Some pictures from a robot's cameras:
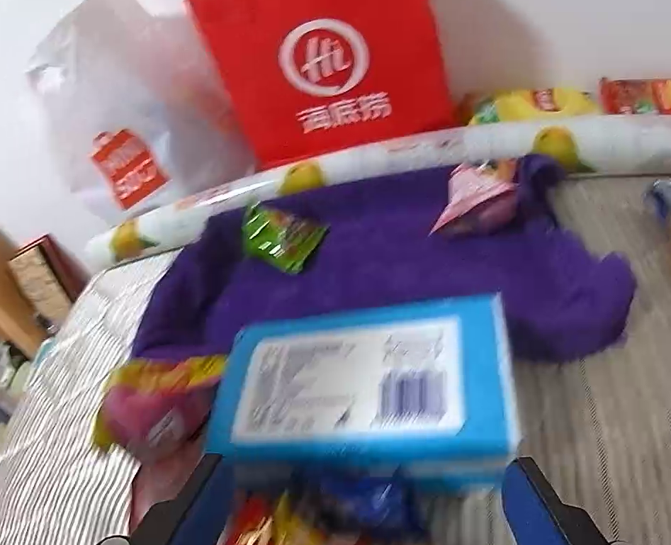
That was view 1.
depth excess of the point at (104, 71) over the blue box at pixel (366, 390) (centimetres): 19.3
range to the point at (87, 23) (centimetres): 35.4
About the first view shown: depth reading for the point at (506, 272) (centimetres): 30.6
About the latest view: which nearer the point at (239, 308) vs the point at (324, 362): point at (324, 362)
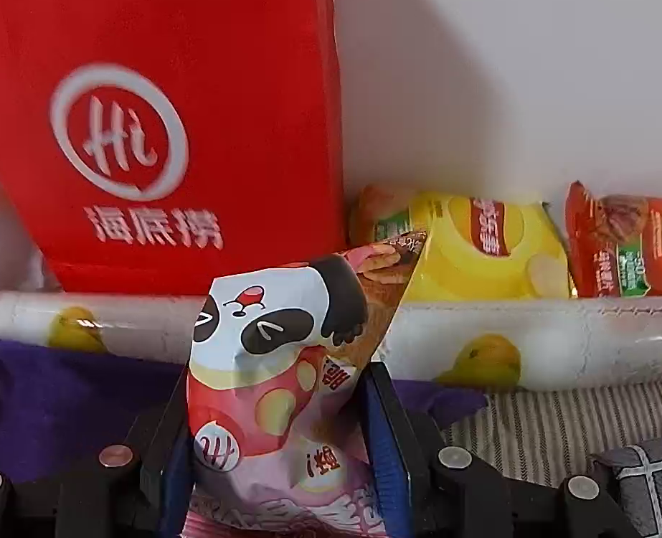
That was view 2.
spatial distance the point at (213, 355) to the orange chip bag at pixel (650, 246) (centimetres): 34.8
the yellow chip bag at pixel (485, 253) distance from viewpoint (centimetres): 29.0
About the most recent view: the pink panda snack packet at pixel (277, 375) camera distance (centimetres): 8.7
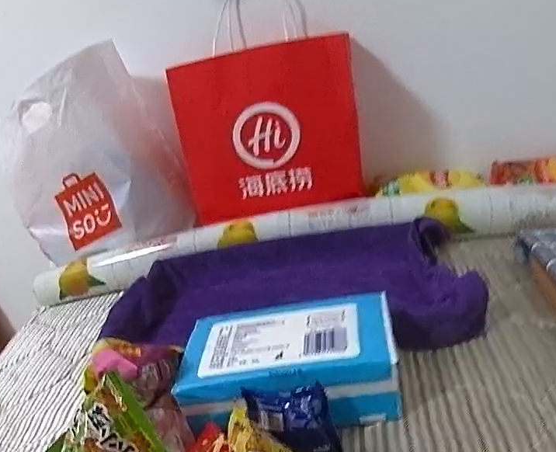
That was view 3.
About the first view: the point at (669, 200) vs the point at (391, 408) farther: point at (669, 200)
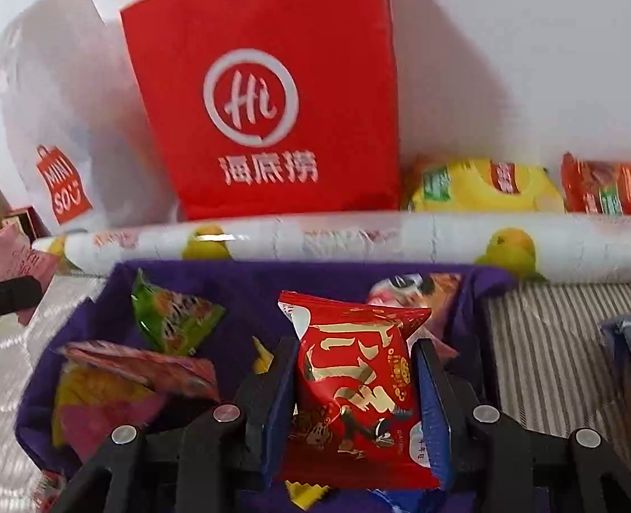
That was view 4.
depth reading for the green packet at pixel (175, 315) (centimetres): 25.4
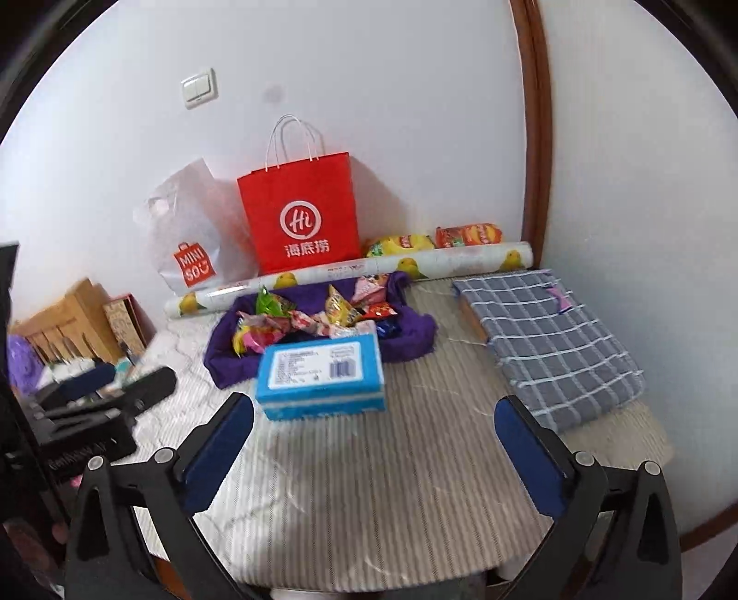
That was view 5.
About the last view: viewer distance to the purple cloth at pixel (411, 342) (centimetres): 39.2
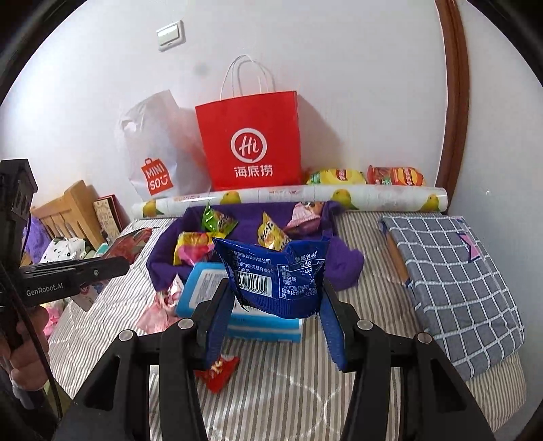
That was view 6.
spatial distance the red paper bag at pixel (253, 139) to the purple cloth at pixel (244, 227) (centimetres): 19.7
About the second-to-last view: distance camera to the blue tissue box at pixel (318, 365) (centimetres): 33.4
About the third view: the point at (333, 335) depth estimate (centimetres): 32.0
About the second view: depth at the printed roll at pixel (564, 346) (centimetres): 22.5
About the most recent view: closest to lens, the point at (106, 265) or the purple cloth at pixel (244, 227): point at (106, 265)
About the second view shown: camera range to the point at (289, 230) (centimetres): 24.8
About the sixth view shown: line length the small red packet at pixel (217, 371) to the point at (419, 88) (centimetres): 74.5
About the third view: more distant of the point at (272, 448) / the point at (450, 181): point at (450, 181)
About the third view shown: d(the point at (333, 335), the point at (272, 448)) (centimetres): 10.6
